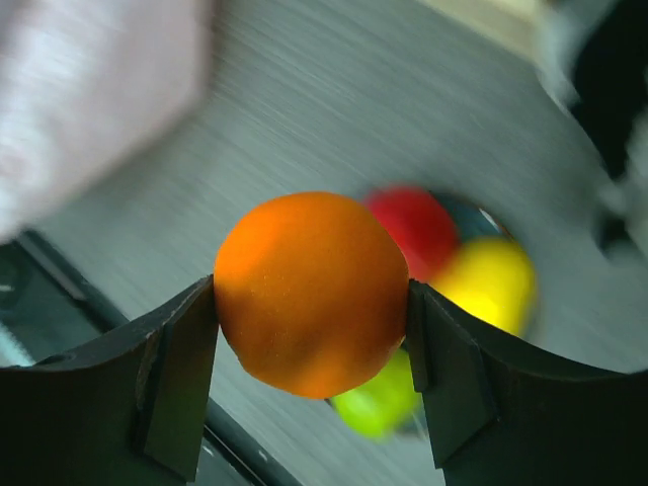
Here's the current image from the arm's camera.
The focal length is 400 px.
**Does the camera see the point at x=434, y=267 from a shorter distance than the point at x=211, y=193? True or false?**
True

**Figure out whether the point at x=248, y=219 or the point at x=575, y=168 is nearer the camera.**
The point at x=248, y=219

**between the point at x=567, y=153 and the point at x=281, y=18 which is further from camera**
The point at x=281, y=18

**What distance is there between the point at x=261, y=29 and the point at x=567, y=153 (centimeters)?**
29.0 centimeters

**Tell me the distance between the camera and the point at x=261, y=29. Report lengths in centimeters.**
37.4 centimeters

